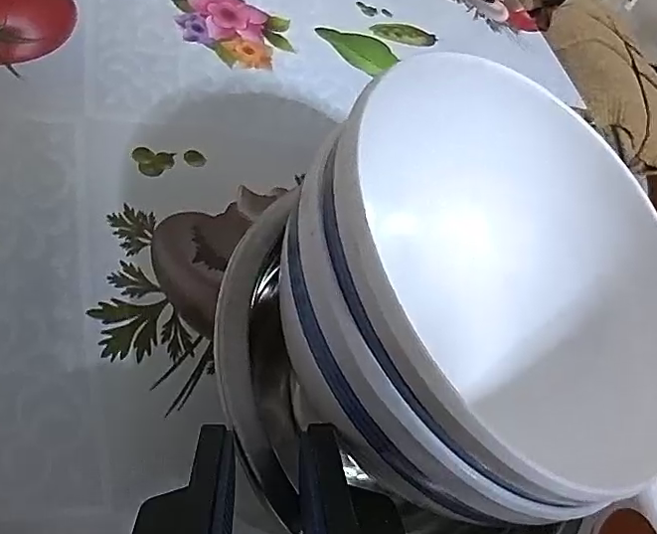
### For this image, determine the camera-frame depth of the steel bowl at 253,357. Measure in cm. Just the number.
13.7

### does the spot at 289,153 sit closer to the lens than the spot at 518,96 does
no

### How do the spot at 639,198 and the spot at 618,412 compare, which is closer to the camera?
spot at 618,412

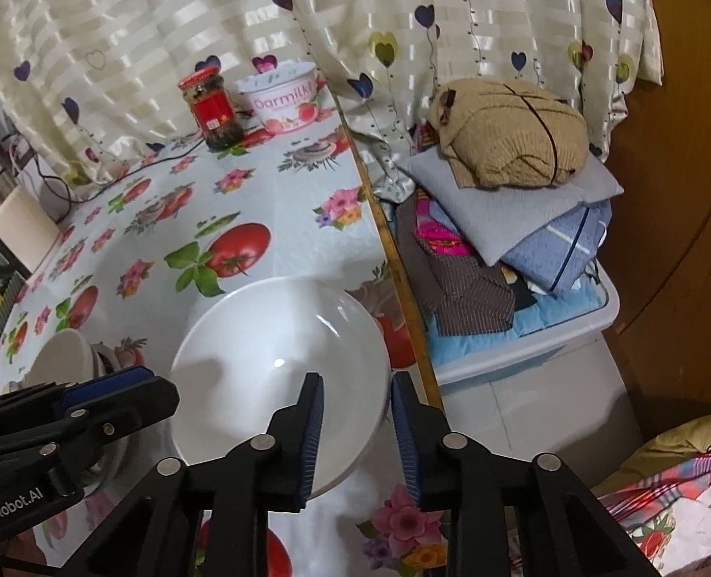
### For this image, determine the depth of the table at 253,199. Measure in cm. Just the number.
31.9

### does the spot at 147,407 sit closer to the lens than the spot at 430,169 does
yes

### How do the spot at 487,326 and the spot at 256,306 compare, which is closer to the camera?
spot at 256,306

